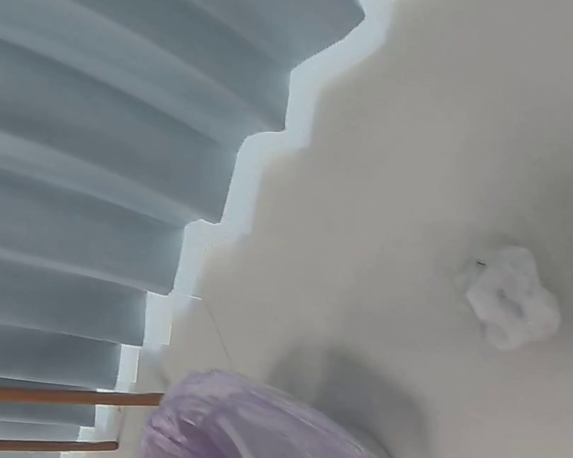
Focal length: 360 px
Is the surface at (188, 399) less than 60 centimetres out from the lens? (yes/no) Yes
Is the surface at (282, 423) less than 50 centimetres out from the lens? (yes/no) Yes
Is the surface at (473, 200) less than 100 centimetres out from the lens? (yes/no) Yes
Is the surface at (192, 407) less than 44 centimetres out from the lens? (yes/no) Yes
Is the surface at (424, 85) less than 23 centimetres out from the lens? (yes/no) No
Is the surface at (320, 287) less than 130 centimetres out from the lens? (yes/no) Yes
